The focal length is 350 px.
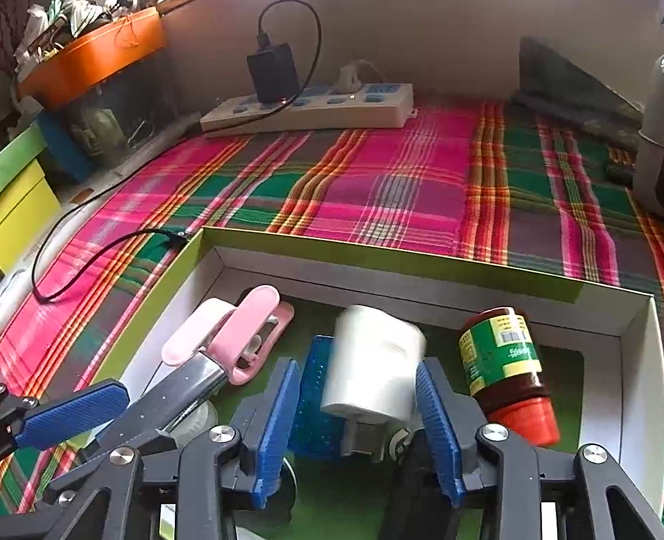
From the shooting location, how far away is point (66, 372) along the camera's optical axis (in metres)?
0.19

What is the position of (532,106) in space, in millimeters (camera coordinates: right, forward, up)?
(220, 308, 186)

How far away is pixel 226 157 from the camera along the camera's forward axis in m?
0.35

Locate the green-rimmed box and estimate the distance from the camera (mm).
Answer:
[411, 264], 151 mm

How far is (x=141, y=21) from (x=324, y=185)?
0.43 m

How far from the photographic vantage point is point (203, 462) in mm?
68

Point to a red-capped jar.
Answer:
(505,369)

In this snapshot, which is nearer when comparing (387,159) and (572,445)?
(572,445)

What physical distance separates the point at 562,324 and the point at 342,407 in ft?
0.36

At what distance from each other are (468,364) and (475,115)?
0.30 meters

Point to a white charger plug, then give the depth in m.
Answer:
[375, 365], 0.124 m

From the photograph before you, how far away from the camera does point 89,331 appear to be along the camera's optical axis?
8.28 inches

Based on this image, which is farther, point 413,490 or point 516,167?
point 516,167

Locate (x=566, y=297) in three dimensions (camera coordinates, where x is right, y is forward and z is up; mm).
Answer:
(101, 125, -11)

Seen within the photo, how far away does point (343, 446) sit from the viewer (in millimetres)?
118

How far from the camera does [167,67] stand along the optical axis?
461 millimetres

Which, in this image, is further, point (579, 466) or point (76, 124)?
point (76, 124)

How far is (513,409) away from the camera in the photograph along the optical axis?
98 millimetres

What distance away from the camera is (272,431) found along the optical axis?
0.08 metres

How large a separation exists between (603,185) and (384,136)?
0.666 ft
